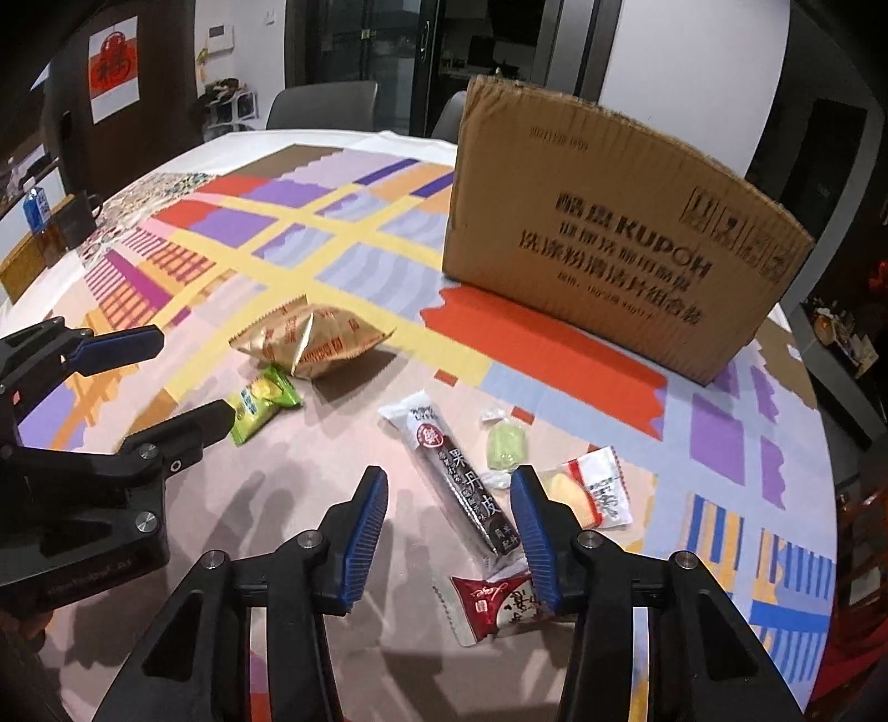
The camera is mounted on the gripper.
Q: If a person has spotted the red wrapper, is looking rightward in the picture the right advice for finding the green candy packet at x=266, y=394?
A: No
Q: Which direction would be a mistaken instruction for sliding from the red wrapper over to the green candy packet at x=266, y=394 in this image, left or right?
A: Right
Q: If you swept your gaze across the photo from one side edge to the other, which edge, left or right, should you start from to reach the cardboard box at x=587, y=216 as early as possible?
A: Right
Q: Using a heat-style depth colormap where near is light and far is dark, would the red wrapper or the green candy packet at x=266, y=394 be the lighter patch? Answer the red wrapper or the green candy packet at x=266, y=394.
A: The red wrapper
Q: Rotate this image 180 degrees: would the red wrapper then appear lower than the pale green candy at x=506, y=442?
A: No
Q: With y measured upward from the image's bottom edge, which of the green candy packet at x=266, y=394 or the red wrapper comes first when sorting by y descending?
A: The green candy packet
